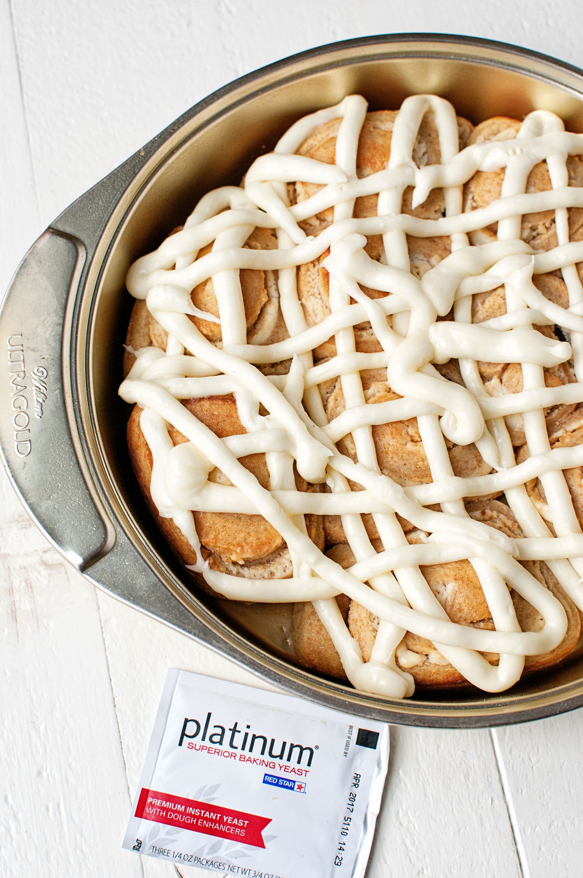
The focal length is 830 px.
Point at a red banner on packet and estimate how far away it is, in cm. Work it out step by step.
Position in the image: (202, 817)
Opposite edges: (139, 801), (260, 831)
Size in the image = sqrt((260 - 139)^2 + (831 - 801)^2) = 125 px
Physical size ≈ 4.9 cm
Distance = focal length * physical size / size in the image = 830 * 4.9 / 125 = 32.5 cm
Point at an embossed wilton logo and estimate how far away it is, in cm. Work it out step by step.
Position in the image: (18, 395)
Opposite edges: (14, 334), (24, 457)
Size in the image = sqrt((24 - 14)^2 + (457 - 334)^2) = 123 px
Physical size ≈ 4.3 cm
Distance = focal length * physical size / size in the image = 830 * 4.3 / 123 = 29.0 cm
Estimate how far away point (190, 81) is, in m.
0.37
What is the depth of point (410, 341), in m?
0.29
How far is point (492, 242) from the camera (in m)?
0.30
